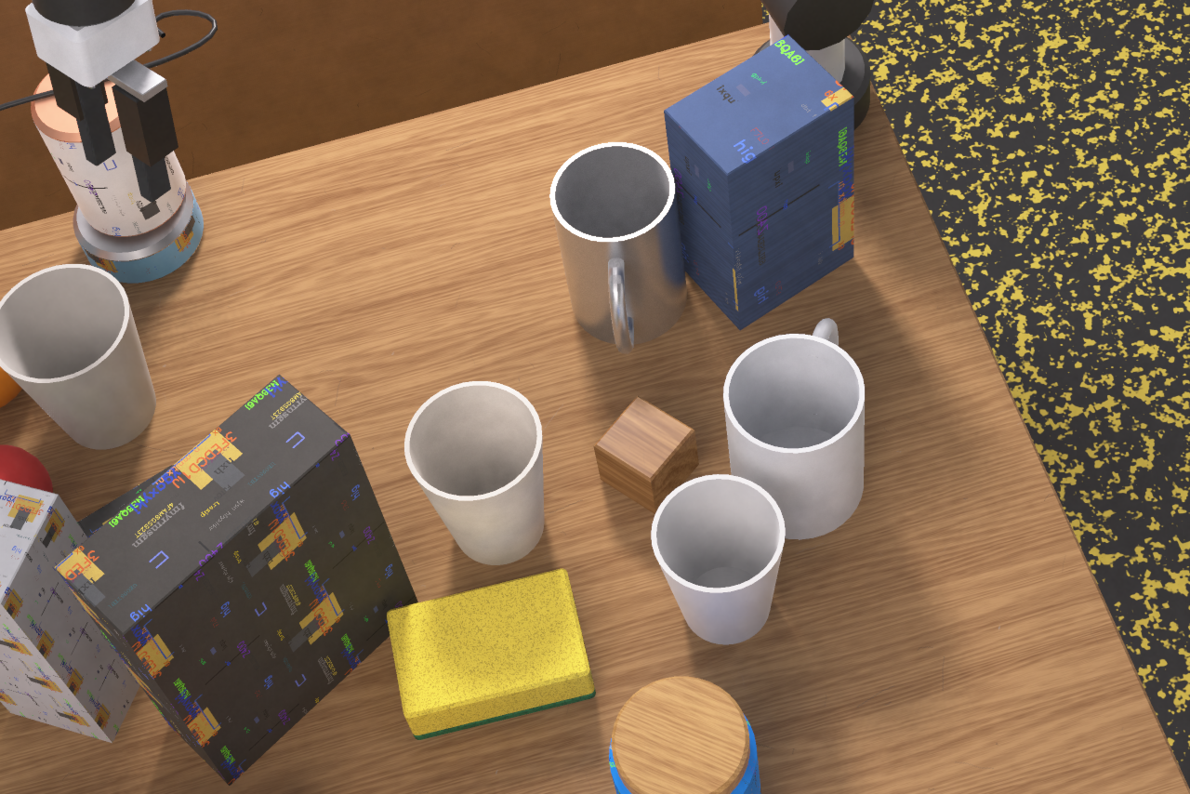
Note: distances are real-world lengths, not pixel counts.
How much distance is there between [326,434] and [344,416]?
10.08 inches

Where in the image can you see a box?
[763,179]

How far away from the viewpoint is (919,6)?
244.9 centimetres

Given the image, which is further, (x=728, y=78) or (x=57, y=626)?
(x=728, y=78)

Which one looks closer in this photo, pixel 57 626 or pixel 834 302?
pixel 57 626

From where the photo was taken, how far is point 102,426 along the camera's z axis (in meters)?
1.299

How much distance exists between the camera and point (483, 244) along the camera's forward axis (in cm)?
138.5

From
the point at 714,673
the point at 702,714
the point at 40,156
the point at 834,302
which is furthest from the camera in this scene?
the point at 40,156

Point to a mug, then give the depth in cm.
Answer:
(625, 266), 125.5 cm

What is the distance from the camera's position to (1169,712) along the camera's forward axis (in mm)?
1939

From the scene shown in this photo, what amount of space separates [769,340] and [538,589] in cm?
20.2

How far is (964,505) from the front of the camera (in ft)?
4.066

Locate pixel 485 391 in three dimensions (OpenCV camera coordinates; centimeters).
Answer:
(-6.5, -0.3, 120.3)

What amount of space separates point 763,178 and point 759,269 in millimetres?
87

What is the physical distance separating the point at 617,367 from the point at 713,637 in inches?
8.30

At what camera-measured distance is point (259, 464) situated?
1062 mm

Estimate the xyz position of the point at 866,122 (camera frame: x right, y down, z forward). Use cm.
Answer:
(18.9, -19.2, 140.7)

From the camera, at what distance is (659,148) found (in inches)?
55.67

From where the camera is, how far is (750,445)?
1163mm
